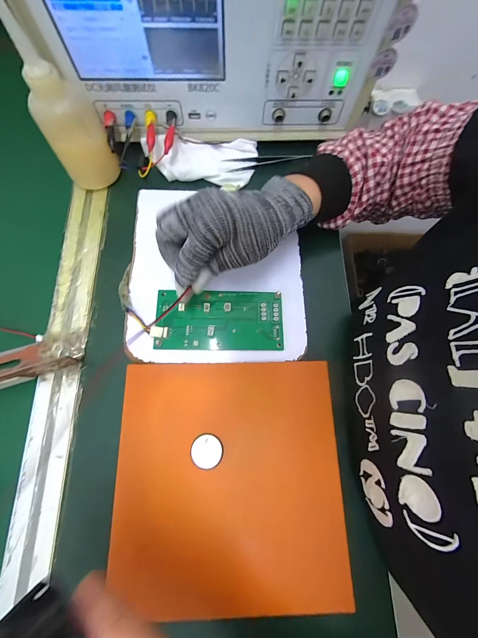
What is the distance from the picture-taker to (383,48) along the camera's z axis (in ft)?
0.87

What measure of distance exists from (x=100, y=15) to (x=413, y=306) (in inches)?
15.02

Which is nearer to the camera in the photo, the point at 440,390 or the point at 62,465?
the point at 440,390

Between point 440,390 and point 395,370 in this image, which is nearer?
point 440,390

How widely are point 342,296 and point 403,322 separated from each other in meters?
0.16

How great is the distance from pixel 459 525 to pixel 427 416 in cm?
6.1

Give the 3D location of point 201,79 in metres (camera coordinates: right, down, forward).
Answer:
(-0.041, -0.266, 0.293)

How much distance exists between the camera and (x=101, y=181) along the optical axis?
1.098 ft

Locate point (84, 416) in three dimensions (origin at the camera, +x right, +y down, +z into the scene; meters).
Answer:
(-0.159, 0.100, 0.271)

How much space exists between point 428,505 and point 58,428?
1.045 ft

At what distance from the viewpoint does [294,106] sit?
32.3 centimetres

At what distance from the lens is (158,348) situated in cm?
27.2

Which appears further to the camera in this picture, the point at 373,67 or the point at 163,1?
the point at 373,67

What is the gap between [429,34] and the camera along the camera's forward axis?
1.274 ft

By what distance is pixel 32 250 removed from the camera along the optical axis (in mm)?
472

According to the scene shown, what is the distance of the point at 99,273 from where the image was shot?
0.32 meters

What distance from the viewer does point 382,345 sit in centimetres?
22.6

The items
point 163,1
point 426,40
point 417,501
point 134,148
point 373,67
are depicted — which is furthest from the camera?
point 426,40

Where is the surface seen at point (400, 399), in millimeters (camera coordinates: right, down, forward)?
(124, 62, 203)

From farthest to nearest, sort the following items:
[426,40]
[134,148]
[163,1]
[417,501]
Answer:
[426,40] → [134,148] → [163,1] → [417,501]

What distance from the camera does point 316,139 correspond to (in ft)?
1.17

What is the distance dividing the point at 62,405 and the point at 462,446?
13.31 inches

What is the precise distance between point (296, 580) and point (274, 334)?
0.695 ft
